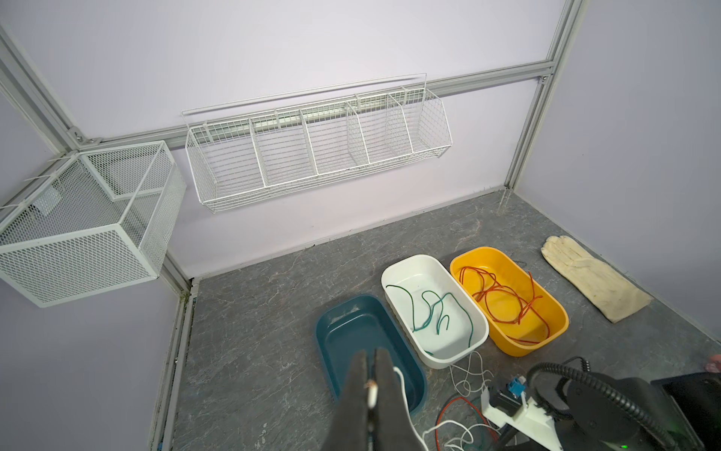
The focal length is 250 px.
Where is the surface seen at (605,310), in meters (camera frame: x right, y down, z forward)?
(0.573, 0.197, 0.603)

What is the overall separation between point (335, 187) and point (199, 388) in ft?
1.801

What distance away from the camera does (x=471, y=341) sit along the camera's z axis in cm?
56.1

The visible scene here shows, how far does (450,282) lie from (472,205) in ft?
1.311

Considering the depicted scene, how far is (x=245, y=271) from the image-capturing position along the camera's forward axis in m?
0.754

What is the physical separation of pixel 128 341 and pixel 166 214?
0.285 meters

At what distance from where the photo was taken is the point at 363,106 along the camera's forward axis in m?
0.636

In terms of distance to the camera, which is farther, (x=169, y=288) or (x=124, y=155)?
(x=169, y=288)

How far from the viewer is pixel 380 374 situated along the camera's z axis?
3.04 inches

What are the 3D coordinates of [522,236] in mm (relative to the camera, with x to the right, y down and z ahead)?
(496, 44, 798)

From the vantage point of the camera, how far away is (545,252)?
2.394 ft

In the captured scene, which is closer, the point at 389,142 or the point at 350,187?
the point at 389,142

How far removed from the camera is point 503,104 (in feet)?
2.643

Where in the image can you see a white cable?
[373, 390]

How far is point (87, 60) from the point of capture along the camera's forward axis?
17.19 inches

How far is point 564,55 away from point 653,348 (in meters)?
0.738

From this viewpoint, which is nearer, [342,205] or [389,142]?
[389,142]

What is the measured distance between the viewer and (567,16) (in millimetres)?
691
